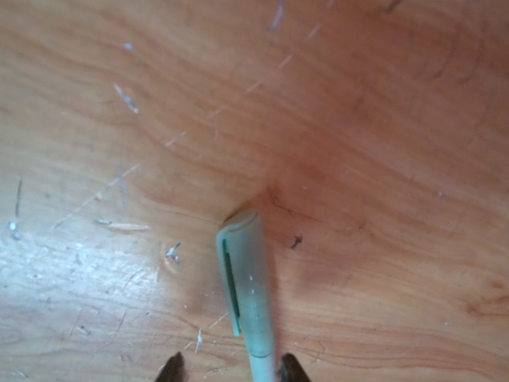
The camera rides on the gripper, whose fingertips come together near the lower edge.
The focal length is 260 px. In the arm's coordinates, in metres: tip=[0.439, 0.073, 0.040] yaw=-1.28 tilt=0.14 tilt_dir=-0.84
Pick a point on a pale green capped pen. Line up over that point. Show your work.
Pale green capped pen: pixel (248, 292)
Going straight down, the gripper lands at: (222, 321)
Offset right in the image ≈ 0.009 m
Offset up in the image ≈ 0.021 m
Image right, in the arm's axes = (cos(yaw), sin(yaw)) = (cos(-1.28), sin(-1.28)) = (0.287, -0.958)
Image up, in the arm's axes = (-sin(yaw), cos(yaw)) = (0.958, 0.287)
Move = offset right * image right + offset up * image up = 0.009 * (0.287, -0.958) + 0.021 * (0.958, 0.287) = (0.023, -0.003) m
New position = tip + move = (0.439, 0.073) + (0.023, -0.003) = (0.462, 0.070) m
Distance to move = sqrt(0.023^2 + (-0.003)^2) = 0.023 m
Lined up already (within 0.02 m)? 0.023 >= 0.02, so no
